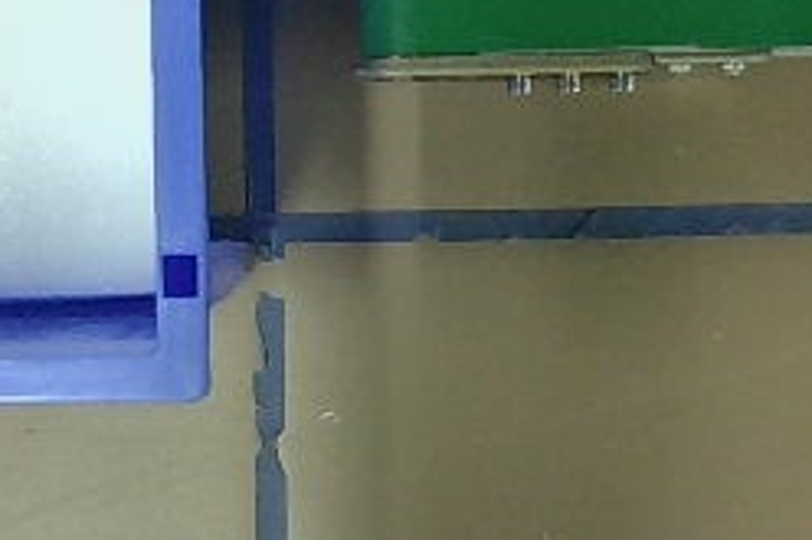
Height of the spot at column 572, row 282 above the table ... 0.0 cm
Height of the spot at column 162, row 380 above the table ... 13.7 cm
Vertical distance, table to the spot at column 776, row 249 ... 0.0 cm
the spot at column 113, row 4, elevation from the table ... 3.4 cm
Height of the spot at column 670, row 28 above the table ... 6.9 cm
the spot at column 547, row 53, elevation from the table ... 7.0 cm
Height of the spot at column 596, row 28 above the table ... 7.0 cm
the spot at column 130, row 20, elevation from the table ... 3.4 cm
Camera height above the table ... 49.3 cm
